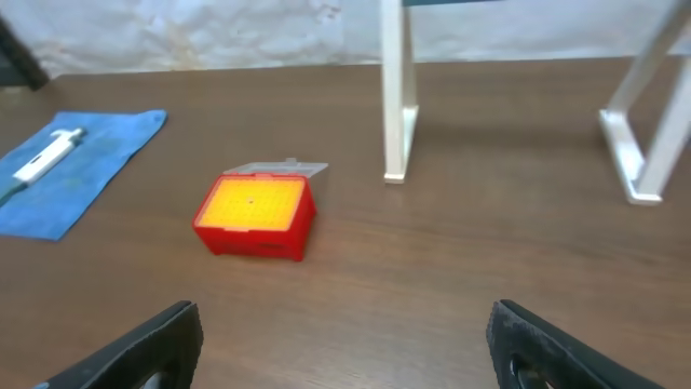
Depth of the tip box at pixel (254,216) from the viewer? (in mm)
400 millimetres.

Which of the point at (642,186) and the point at (639,39) is at the greater distance from the camera?
The point at (639,39).

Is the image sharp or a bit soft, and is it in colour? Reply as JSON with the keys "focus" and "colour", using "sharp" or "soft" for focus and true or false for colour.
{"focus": "soft", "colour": true}

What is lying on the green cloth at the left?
The cloth is blue; a white pipette-like tool lies on it.

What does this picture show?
A brown wooden surface holds an open red box with a yellow top, a white pipette-like tool on a blue cloth, and white frame legs, with dark gripper fingers at the bottom edge.

